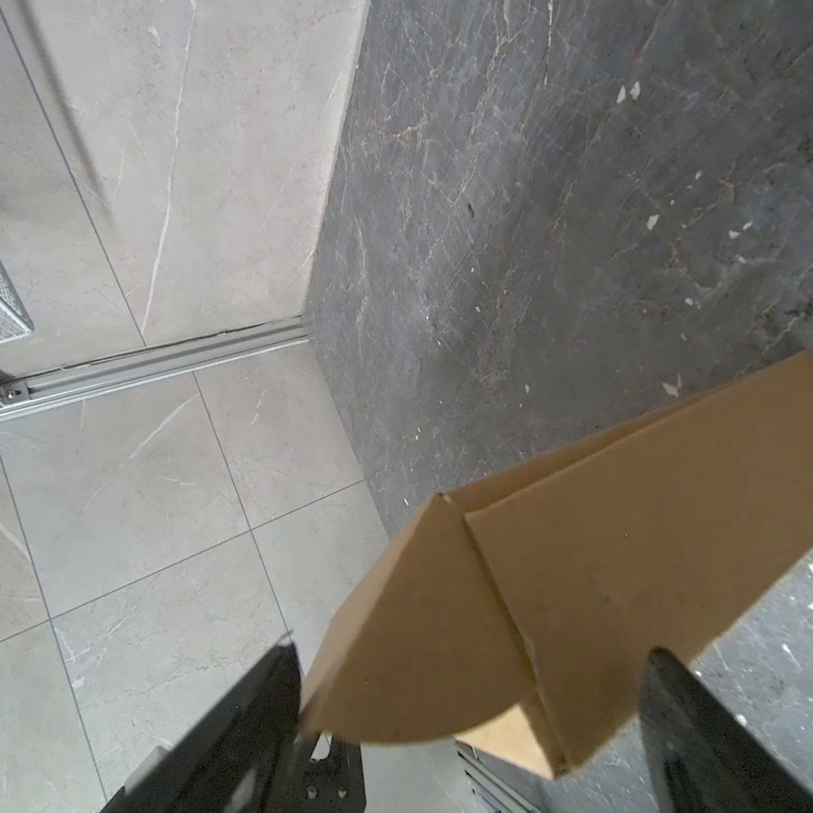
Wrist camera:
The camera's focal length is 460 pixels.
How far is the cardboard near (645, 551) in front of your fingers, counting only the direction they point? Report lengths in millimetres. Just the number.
23

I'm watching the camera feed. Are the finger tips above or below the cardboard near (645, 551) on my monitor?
below

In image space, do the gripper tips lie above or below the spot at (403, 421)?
below

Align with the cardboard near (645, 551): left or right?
right

